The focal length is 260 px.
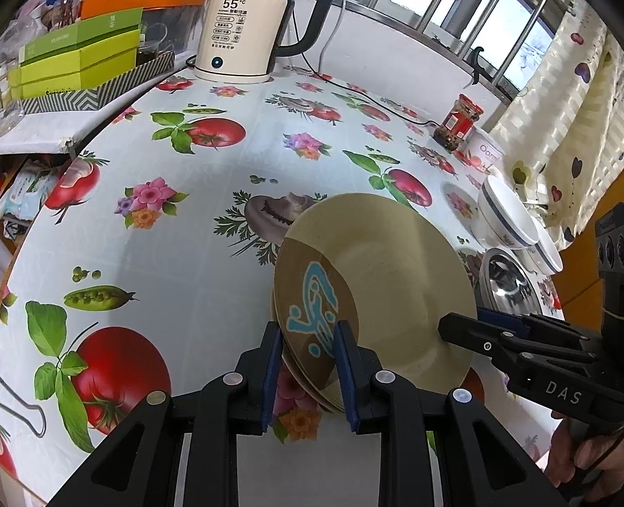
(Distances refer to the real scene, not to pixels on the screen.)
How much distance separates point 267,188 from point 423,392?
19.4 cm

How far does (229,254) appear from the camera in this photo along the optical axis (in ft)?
0.56

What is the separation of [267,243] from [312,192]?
0.247 feet

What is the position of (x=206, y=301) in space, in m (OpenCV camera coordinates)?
(-0.064, 0.029, 0.146)

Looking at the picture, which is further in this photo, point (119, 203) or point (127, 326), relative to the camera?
point (119, 203)

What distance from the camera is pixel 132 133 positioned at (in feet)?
0.68

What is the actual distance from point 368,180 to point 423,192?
0.09 m

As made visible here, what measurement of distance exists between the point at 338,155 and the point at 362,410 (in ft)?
0.91

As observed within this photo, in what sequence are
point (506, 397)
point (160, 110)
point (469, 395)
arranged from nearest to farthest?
point (469, 395) < point (506, 397) < point (160, 110)

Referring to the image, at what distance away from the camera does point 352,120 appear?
37.7cm

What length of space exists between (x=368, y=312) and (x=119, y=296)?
157mm

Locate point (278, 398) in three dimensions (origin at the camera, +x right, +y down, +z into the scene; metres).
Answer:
(-0.019, 0.082, 0.127)

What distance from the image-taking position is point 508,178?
0.59 meters

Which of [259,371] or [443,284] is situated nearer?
[259,371]

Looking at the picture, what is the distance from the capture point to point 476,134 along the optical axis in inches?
18.60

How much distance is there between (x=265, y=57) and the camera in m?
0.34

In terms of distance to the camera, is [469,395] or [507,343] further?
[507,343]

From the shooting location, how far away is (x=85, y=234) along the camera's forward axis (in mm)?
135

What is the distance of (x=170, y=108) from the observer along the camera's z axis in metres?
0.25

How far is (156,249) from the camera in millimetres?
152

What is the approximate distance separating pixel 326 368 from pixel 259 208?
0.442 ft

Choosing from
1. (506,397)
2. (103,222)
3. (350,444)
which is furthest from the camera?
(506,397)

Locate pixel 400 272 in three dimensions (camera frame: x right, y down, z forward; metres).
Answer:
(0.062, 0.013, 0.173)
